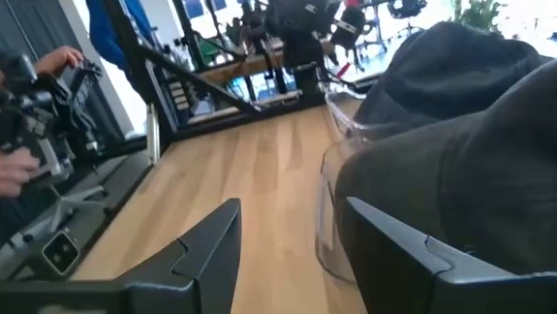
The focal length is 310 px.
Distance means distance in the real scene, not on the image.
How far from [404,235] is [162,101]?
2.442 feet

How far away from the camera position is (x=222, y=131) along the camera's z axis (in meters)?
0.777

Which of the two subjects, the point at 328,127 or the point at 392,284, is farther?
the point at 328,127

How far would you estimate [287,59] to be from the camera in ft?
2.253

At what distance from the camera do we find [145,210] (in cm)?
50.5

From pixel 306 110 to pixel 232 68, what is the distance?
1157 millimetres

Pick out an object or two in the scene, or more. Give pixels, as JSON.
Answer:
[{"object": "bin wall", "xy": [332, 211]}, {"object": "dark grey hat", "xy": [463, 134]}]

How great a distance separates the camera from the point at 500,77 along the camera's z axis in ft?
1.039

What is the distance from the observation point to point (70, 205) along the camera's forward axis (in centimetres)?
241.3

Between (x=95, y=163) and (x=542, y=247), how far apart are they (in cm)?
87.7

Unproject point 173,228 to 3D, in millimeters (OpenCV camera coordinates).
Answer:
(-148, 100, 439)

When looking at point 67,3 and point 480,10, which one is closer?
point 480,10

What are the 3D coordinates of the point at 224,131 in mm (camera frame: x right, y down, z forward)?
(-133, -63, 773)

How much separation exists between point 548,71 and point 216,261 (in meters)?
0.240

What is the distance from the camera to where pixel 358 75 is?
0.722 meters

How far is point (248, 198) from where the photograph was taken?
462 millimetres

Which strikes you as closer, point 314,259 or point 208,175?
point 314,259

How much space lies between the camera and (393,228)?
0.269 feet
